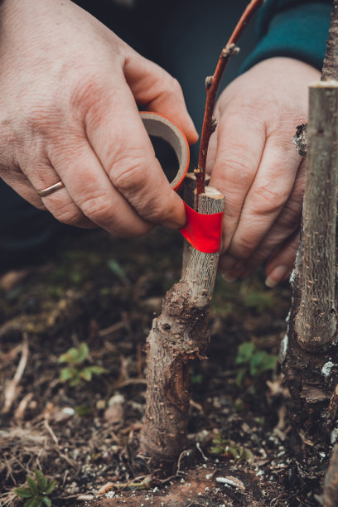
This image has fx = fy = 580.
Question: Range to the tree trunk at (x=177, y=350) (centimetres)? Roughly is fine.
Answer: 29 cm

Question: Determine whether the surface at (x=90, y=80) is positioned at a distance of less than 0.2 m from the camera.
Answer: no

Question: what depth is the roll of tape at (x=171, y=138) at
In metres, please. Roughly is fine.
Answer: 0.30 m

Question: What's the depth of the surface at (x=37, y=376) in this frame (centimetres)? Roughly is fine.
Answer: 39 cm

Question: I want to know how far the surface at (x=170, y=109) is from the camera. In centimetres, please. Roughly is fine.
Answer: 31 cm

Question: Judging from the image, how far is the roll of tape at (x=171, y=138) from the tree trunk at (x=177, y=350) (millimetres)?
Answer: 108 mm

